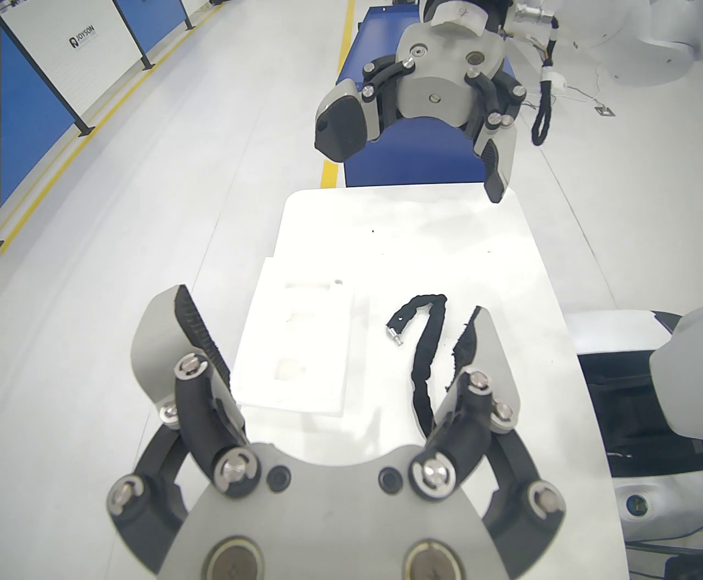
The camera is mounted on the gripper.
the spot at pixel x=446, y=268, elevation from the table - 0.0 cm
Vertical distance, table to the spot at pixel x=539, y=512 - 40.7 cm
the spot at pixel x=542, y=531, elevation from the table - 40.7 cm
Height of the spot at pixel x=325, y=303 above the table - 3.0 cm
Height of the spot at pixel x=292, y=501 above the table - 41.7 cm
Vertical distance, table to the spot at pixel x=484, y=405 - 39.9 cm
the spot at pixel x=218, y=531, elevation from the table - 42.1 cm
